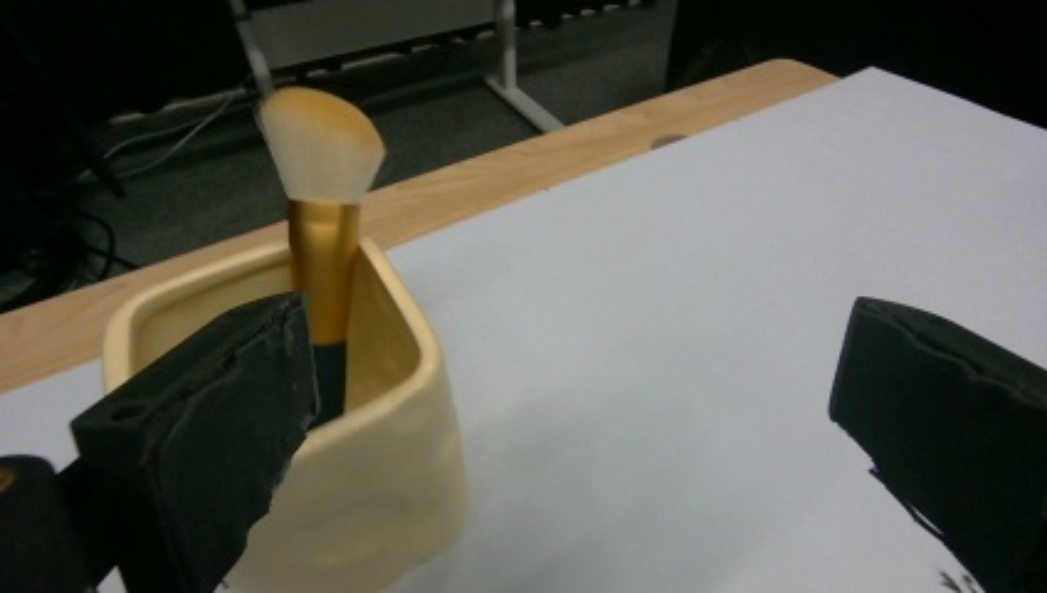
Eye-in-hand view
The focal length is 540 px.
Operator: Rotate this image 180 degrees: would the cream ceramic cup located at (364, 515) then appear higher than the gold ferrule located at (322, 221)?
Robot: Yes
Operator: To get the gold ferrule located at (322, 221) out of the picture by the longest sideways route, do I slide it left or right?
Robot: Right
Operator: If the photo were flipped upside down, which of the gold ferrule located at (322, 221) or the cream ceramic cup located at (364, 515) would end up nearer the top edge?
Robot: The cream ceramic cup
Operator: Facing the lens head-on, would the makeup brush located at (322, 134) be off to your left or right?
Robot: Right
